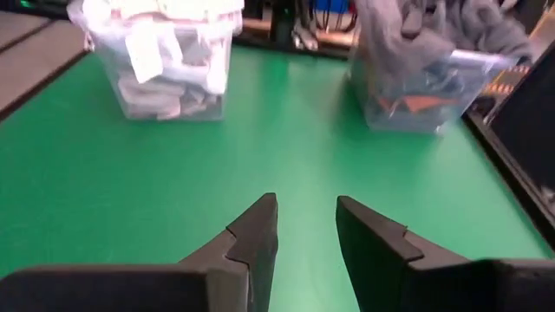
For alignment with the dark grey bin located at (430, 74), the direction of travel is right.
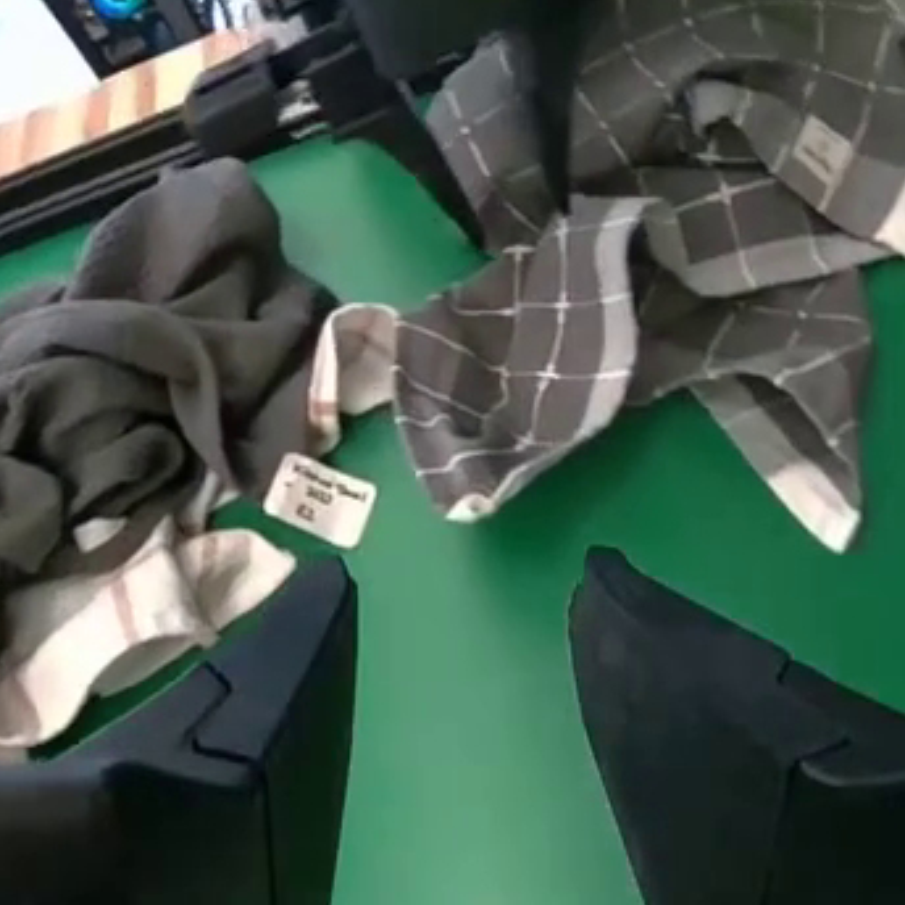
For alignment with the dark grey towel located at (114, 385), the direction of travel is left.
